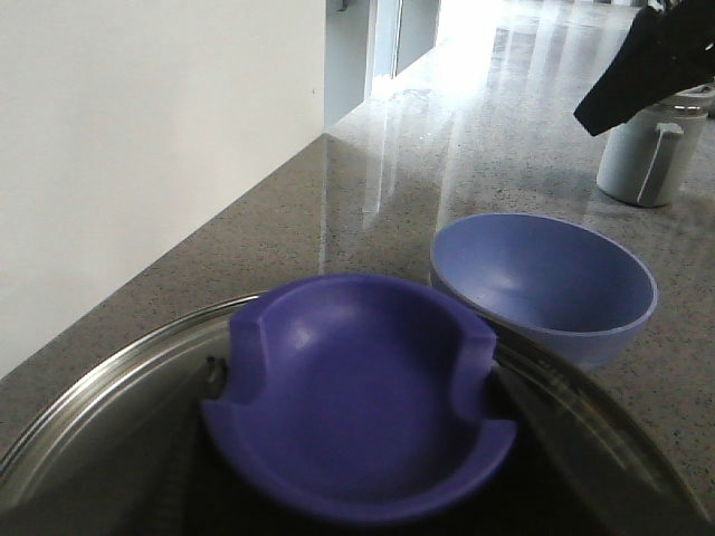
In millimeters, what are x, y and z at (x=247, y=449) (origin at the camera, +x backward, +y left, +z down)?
(-94, 19, 34)

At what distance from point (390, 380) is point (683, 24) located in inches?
11.46

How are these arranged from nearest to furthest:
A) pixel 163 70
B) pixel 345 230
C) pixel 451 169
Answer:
pixel 163 70, pixel 345 230, pixel 451 169

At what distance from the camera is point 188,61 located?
1.512 feet

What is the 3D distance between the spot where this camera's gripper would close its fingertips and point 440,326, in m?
0.025

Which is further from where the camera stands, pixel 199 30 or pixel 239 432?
pixel 199 30

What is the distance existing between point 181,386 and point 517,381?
6.5 cm

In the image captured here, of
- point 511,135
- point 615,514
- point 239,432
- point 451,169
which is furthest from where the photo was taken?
point 511,135

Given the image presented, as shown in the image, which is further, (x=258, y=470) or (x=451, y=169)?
(x=451, y=169)

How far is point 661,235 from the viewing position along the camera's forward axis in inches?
22.54

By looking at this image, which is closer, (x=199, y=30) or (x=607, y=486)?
(x=607, y=486)

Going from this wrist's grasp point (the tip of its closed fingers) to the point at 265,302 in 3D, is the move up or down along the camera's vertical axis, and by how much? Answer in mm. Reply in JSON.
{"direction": "up", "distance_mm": 21}

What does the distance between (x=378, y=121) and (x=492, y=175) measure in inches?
8.55

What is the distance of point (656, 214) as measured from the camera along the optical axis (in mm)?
611

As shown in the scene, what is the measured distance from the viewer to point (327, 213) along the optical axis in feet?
1.848

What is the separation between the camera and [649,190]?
60.8 cm

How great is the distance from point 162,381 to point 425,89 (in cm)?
94.3

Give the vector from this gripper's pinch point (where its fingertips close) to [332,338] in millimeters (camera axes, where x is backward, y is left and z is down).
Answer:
(-8, 5, -12)

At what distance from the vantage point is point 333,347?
123 mm

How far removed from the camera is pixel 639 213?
61.2 cm

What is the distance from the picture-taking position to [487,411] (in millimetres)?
107

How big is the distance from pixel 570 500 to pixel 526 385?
22 mm

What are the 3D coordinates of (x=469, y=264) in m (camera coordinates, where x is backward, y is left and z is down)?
(-0.444, -0.090, 0.015)

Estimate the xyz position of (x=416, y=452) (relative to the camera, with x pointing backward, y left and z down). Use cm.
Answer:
(-10.5, -1.1, 3.9)

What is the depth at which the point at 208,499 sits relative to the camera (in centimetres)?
10.9

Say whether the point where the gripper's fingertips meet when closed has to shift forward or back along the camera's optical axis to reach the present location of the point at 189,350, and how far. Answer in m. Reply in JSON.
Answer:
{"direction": "forward", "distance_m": 0.055}

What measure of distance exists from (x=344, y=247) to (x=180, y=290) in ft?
0.500
